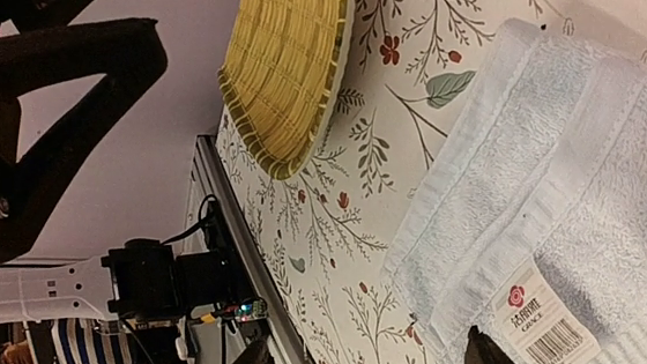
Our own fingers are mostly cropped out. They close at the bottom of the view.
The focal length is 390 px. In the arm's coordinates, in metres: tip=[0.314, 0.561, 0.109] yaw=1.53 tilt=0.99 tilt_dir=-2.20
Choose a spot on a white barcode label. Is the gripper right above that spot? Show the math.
White barcode label: at (536, 321)
Spot straight below the gripper: (528, 285)
Offset right in the image ~ 0.006 m
Offset up in the image ~ -0.015 m
Image right, in the arm's axes = (cos(yaw), sin(yaw)) = (cos(1.53), sin(1.53)) = (0.041, 0.999)
Image up, in the arm's axes = (-sin(yaw), cos(yaw)) = (-0.999, 0.041)
Move = offset right * image right + offset up * image up = 0.006 * (0.041, 0.999) + (-0.015) * (-0.999, 0.041) = (0.015, 0.005) m
New position = tip + move = (0.314, 0.561) + (0.015, 0.005) = (0.329, 0.566) m
Distance to move = sqrt(0.015**2 + 0.005**2) = 0.016 m
Lined up (within 0.02 m)? 0.016 < 0.02, so yes
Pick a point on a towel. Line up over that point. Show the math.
Towel: at (582, 169)
Spot straight below the gripper: (528, 285)
Offset right in the image ~ 0.022 m
Offset up in the image ~ 0.046 m
Image right, in the arm's axes = (cos(yaw), sin(yaw)) = (cos(1.53), sin(1.53)) = (0.041, 0.999)
Image up, in the arm's axes = (-sin(yaw), cos(yaw)) = (-0.999, 0.041)
Move = offset right * image right + offset up * image up = 0.022 * (0.041, 0.999) + 0.046 * (-0.999, 0.041) = (-0.045, 0.024) m
New position = tip + move = (0.314, 0.561) + (-0.045, 0.024) = (0.269, 0.585) m
Distance to move = sqrt((-0.045)**2 + 0.024**2) = 0.051 m
Lined up before the move (within 0.02 m)? 0.051 >= 0.02, so no
